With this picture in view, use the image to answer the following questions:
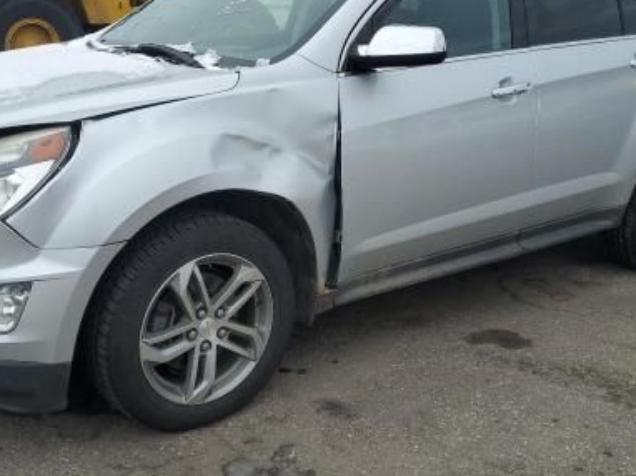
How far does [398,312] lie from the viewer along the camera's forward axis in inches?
179

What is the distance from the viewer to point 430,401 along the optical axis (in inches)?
141

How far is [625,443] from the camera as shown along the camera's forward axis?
10.9 ft

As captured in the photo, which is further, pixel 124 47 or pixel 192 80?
pixel 124 47

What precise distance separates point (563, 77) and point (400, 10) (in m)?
0.97

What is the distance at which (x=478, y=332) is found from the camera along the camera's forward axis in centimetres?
431

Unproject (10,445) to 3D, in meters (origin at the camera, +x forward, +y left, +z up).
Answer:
(3.15, 1.07, -0.72)

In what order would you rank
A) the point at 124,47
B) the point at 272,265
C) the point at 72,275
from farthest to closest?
the point at 124,47
the point at 272,265
the point at 72,275

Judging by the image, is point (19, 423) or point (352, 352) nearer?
point (19, 423)

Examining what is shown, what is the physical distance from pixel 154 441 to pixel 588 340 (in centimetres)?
212

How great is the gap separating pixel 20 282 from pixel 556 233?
9.15 feet

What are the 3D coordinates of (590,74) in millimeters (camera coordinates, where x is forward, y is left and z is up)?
(4421, -1319, 796)

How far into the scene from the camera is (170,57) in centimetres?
364

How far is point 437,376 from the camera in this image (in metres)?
3.81

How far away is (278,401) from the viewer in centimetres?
355

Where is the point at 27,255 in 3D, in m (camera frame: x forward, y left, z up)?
(2.76, 0.89, -0.05)

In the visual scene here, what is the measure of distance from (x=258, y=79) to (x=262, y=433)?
1.29m

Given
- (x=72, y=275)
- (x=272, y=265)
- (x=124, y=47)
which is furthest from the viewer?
(x=124, y=47)

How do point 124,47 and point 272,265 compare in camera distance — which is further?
point 124,47

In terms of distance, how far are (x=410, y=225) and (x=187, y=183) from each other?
114cm

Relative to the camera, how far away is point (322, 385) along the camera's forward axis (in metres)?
3.70

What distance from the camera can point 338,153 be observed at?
3.48 m

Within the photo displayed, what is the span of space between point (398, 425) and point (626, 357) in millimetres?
1279
